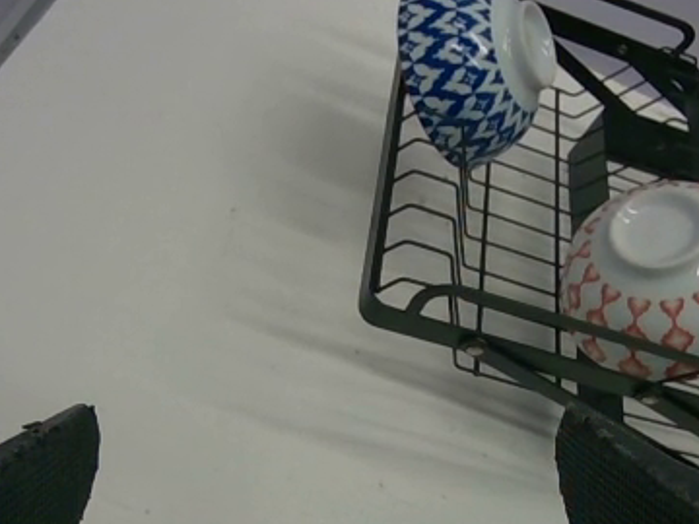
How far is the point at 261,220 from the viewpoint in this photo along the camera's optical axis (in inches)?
19.96

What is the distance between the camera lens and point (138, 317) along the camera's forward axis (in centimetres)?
44.6

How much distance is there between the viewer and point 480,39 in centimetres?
40.2

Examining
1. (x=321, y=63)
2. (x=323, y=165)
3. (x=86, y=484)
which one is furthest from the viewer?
(x=321, y=63)

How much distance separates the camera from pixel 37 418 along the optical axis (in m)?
0.400

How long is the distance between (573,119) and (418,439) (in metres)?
0.338

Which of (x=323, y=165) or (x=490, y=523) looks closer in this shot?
(x=490, y=523)

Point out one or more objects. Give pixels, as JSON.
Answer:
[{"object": "rack", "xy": [503, 319]}]

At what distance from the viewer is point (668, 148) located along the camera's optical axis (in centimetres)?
58.3

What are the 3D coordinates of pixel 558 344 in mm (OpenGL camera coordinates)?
(117, -46, -420)

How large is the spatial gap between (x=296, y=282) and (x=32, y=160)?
18.3cm

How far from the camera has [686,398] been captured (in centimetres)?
37.1

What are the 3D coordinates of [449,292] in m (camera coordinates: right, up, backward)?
(0.044, -0.014, -0.330)

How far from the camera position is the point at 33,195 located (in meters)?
0.472

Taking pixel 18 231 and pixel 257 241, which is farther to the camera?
pixel 257 241

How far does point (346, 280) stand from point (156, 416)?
0.503ft

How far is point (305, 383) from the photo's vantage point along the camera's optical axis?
0.452 m

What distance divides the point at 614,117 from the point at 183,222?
31.8cm
